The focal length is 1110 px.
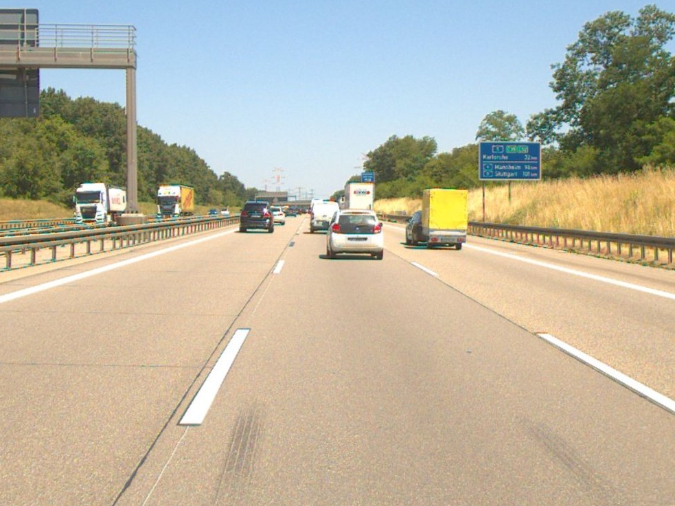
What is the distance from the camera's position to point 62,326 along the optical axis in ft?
43.9

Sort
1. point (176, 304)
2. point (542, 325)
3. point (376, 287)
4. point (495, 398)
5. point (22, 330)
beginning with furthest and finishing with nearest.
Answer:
point (376, 287) → point (176, 304) → point (542, 325) → point (22, 330) → point (495, 398)

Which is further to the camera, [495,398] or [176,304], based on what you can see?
[176,304]

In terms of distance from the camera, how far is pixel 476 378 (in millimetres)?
9801

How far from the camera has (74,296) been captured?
17.7 meters

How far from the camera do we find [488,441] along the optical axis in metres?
7.30

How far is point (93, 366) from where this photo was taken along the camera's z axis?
1018 centimetres

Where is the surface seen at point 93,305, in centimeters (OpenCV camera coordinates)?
(-350, 72, 1593)

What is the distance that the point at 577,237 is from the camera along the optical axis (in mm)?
47506

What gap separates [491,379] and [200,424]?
3144 mm

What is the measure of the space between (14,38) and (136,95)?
5640 mm

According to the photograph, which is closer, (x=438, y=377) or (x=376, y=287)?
(x=438, y=377)

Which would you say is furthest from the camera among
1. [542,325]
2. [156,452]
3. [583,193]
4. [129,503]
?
[583,193]

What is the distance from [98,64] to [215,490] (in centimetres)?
4336

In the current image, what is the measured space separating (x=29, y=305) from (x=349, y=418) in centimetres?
942

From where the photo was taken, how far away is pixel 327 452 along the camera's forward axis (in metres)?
6.79

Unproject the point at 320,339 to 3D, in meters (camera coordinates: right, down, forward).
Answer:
(-0.19, 0.93, 12.56)

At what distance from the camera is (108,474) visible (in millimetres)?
6214

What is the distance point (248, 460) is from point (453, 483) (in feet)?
4.09

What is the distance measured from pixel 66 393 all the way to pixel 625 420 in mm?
4233

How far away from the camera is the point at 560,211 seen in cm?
5462

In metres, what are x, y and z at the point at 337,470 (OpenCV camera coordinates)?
(0.00, 1.18, 6.38)

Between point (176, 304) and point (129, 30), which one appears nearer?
point (176, 304)
